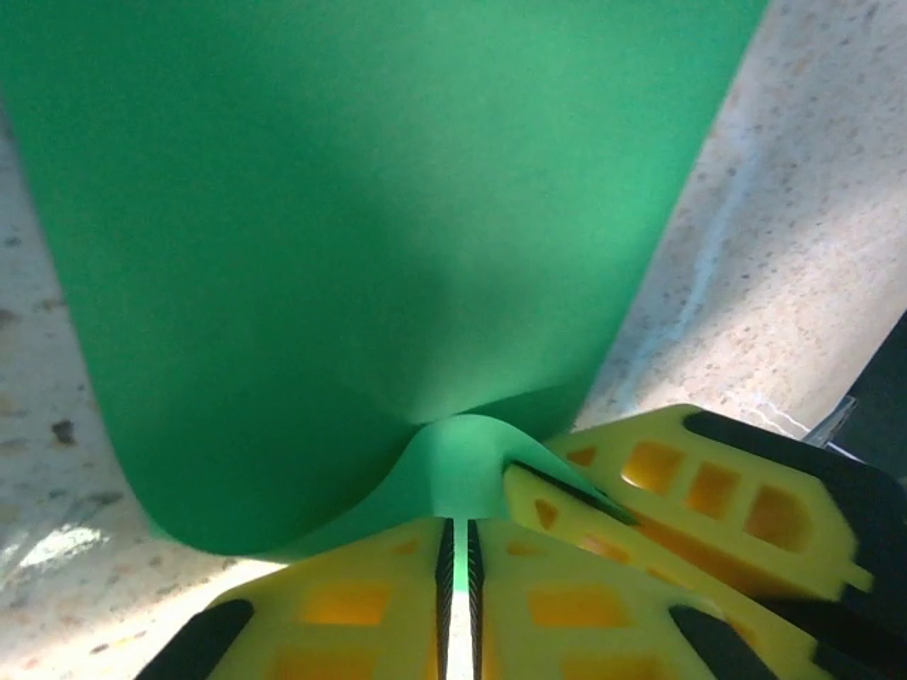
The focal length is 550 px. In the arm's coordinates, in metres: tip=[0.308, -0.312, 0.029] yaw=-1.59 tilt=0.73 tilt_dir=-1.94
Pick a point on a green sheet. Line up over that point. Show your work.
Green sheet: pixel (342, 223)
Where the gripper would land: (404, 479)
Gap right in the picture ≈ -0.004 m
Gap up in the picture ≈ 0.054 m
Picture right, in the arm's axes = (cos(yaw), sin(yaw)) = (cos(-1.59), sin(-1.59)) = (-0.019, -1.000)
Picture up, in the arm's axes = (-sin(yaw), cos(yaw)) = (1.000, -0.019)
Move = gap right × picture right + gap up × picture up = -0.004 × (-0.019, -1.000) + 0.054 × (1.000, -0.019) = (0.054, 0.003) m
New position = tip + move = (0.308, -0.312) + (0.054, 0.003) = (0.362, -0.309) m
Distance to move = √(0.054² + 0.003²) = 0.054 m
Already lined up (within 0.02 m)? 0.054 ≥ 0.02, so no
